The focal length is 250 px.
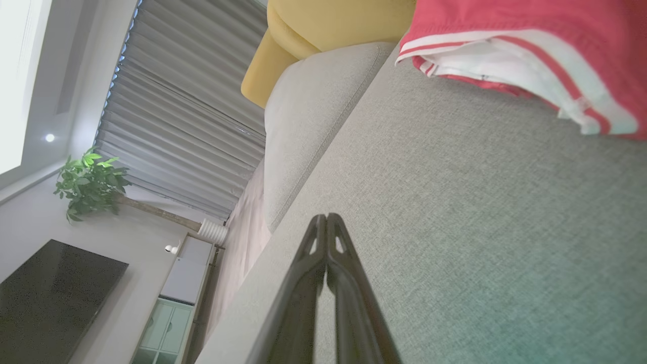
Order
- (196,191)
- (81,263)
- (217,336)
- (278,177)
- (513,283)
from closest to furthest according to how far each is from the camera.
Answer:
(513,283), (217,336), (278,177), (81,263), (196,191)

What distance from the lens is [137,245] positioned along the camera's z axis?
280.1cm

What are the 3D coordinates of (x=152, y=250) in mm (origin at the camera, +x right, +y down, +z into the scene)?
(-1999, 561, 2866)

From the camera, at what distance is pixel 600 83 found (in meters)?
0.087

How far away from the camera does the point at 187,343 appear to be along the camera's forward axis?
2003mm

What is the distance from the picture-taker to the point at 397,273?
0.166 metres

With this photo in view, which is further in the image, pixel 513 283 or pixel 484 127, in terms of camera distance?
pixel 484 127

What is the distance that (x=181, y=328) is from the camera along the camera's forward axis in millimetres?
2055

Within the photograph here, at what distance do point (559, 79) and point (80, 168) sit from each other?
3.831 m

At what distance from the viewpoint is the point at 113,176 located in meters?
2.784

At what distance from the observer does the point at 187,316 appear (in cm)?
215.7

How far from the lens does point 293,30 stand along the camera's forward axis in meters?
1.393

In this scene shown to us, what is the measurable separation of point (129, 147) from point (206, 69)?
1.522 metres

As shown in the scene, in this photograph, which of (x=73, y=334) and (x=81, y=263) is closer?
(x=73, y=334)

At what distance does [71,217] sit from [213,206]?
167.4 cm

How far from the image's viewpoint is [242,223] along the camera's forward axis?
2.809m

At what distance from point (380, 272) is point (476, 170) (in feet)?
0.298

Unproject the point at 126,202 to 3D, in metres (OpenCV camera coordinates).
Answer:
(-2.416, 0.001, 2.987)

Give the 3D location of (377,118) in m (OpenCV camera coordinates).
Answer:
(0.061, -0.095, 0.282)

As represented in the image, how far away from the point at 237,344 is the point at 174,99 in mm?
3665

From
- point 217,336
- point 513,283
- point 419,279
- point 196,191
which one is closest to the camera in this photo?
point 513,283

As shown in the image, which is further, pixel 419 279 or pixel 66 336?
pixel 66 336

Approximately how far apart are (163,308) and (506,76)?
2.635m
